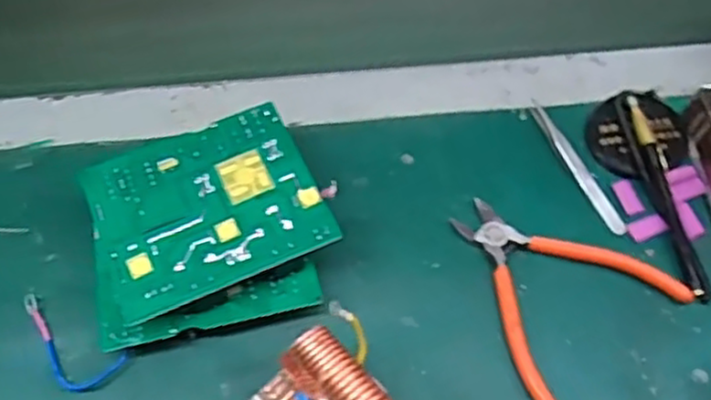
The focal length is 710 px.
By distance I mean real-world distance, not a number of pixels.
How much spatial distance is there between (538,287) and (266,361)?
0.177 meters

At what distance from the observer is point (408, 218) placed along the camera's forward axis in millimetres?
484

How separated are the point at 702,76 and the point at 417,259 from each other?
0.867 feet

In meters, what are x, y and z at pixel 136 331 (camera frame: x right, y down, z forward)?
(-0.128, 0.077, 0.415)

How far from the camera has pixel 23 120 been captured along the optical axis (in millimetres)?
520

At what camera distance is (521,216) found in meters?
0.486

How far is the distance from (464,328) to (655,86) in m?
0.245

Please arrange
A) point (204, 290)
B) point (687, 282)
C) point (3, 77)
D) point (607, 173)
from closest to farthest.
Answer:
point (204, 290) < point (687, 282) < point (607, 173) < point (3, 77)

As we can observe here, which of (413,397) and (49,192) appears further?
(49,192)

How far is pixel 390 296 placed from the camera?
454mm

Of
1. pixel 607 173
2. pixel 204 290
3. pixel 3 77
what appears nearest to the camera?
pixel 204 290

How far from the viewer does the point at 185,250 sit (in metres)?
0.416

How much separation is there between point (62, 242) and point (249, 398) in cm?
16.6

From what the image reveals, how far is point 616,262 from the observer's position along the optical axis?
457 millimetres

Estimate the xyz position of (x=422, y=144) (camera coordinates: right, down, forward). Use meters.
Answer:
(0.048, -0.040, 0.507)

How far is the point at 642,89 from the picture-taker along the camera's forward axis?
53.3 centimetres

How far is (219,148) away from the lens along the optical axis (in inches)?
17.89

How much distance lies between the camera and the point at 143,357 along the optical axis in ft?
1.415

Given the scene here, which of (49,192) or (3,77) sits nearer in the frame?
(49,192)

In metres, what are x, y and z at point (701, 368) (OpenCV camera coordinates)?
(0.210, 0.102, 0.428)

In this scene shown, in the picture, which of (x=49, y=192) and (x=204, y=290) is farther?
(x=49, y=192)

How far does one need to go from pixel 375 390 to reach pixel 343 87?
25.0cm

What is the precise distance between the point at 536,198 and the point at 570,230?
0.032 metres
